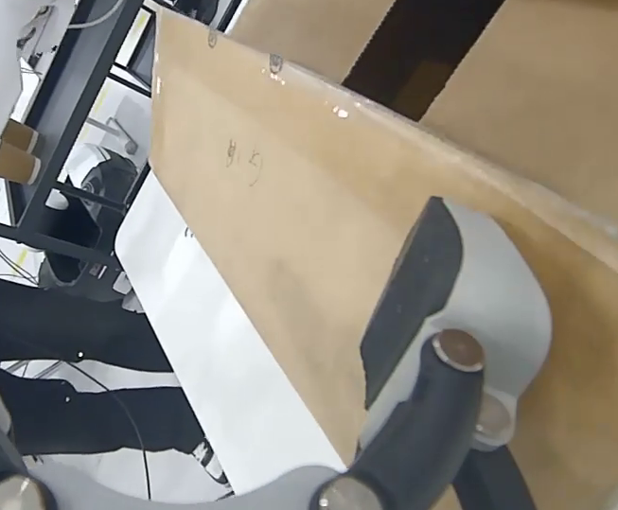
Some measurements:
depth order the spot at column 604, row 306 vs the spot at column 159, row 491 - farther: the spot at column 159, row 491
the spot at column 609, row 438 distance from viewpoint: 0.10m
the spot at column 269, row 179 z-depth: 0.19m
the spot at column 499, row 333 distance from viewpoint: 0.09m
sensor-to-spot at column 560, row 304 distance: 0.11m
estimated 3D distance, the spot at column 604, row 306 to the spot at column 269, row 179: 0.12m
